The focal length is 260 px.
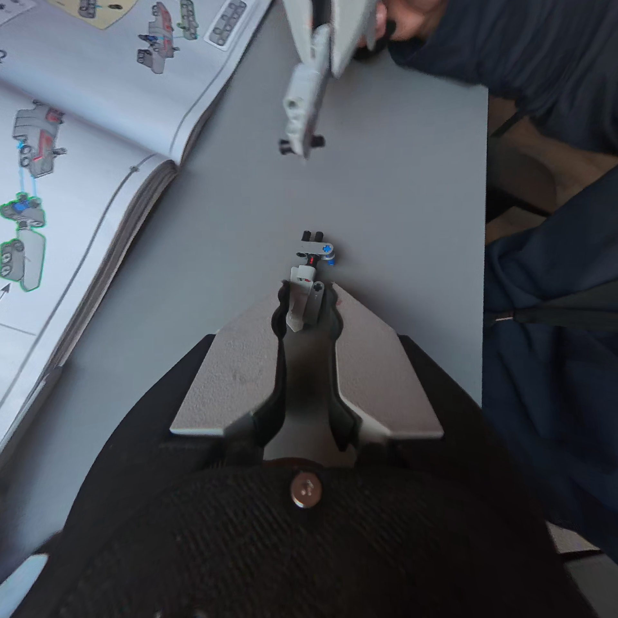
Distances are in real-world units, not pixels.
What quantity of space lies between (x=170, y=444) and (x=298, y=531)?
0.04 meters

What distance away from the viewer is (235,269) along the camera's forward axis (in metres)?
0.15

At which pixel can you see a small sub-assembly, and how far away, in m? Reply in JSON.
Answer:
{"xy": [309, 267], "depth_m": 0.150}

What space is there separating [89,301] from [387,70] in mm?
307

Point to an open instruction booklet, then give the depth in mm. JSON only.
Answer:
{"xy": [67, 100], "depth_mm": 137}

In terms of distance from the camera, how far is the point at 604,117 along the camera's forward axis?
274 mm

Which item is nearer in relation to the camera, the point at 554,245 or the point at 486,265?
the point at 554,245

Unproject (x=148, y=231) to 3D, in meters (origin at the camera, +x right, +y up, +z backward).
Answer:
(-0.086, 0.042, -0.139)

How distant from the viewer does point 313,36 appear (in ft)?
0.43

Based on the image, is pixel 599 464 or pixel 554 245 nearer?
pixel 599 464

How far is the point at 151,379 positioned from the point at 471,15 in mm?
370

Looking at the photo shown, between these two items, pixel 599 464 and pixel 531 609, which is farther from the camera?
pixel 599 464

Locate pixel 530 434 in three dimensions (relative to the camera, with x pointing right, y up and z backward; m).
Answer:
(0.208, -0.118, -0.244)

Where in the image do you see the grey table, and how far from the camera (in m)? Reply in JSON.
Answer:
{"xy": [401, 200], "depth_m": 0.206}

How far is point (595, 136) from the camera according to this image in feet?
0.96

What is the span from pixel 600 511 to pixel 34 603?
1.114 feet

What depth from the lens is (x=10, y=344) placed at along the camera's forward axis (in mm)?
103

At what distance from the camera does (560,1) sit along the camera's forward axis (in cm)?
23.0

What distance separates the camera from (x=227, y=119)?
0.17 metres

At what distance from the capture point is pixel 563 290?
0.788ft
